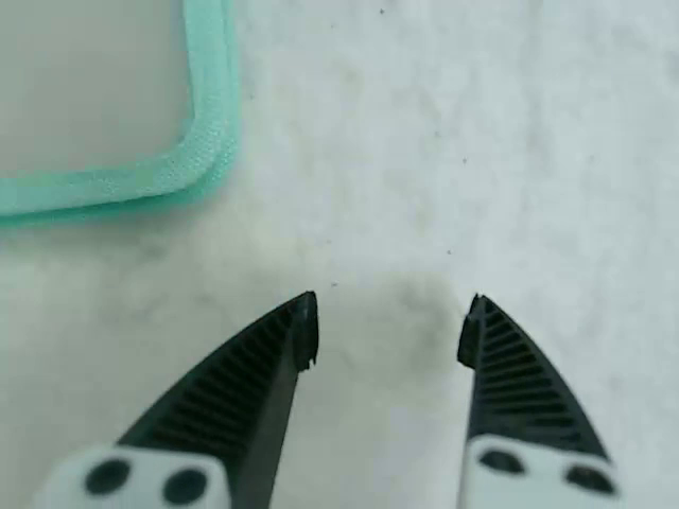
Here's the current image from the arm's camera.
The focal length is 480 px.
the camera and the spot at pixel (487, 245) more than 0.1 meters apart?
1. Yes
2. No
1. Yes
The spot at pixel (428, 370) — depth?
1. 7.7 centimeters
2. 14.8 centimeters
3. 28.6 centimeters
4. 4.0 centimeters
2. 14.8 centimeters
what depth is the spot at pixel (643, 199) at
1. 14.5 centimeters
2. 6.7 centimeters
1. 14.5 centimeters
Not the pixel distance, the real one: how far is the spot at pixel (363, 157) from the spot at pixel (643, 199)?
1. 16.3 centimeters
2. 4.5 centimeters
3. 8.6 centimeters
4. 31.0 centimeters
3. 8.6 centimeters
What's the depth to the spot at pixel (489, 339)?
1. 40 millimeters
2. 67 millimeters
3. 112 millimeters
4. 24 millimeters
3. 112 millimeters
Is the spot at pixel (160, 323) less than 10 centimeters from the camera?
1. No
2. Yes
1. No
